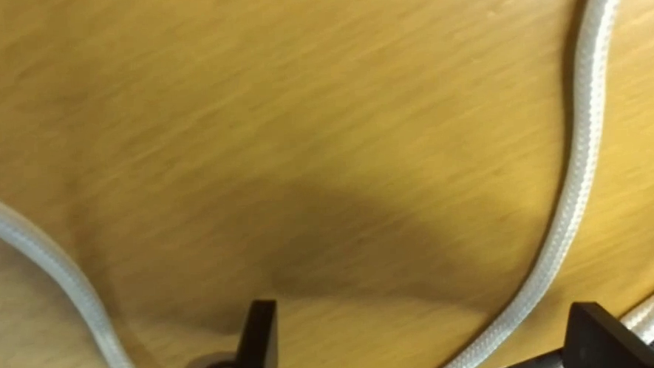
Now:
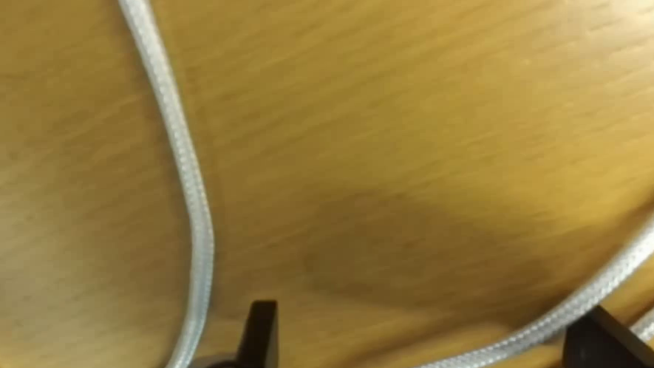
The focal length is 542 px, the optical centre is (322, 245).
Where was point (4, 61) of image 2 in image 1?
[58, 83]
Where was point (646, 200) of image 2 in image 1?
out of view
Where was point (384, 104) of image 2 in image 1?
[486, 82]
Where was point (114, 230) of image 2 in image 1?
[188, 251]
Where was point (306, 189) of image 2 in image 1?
[399, 180]
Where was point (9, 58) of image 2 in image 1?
[64, 79]
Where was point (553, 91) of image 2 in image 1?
[653, 50]
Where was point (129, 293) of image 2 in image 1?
[205, 313]
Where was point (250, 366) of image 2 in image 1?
on the gripper
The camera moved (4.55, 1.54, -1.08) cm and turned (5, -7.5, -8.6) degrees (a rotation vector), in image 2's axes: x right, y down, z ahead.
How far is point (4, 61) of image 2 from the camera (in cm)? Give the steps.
Match in image 1: (58, 83)
Lens distortion: small
With the camera's turn undone = (58, 83) rotated by (-5, 7.5, 8.6) degrees = (167, 110)
Disparity in x = 167 − 4 = 163 px
Pixels from centre = 167 − 322 = -155 px
Depth = (focal length × move right − pixels from centre × move ahead) / disparity = (542 × 4.55 − (-155) × (-1.08)) / 163 = (2466.1 − 167.4) / 163 = 2298.7 / 163 = 14.1 cm
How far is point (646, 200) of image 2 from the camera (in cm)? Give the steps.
Match in image 1: out of view, so can't triangulate
Depth by eye ≈ 14.6 cm
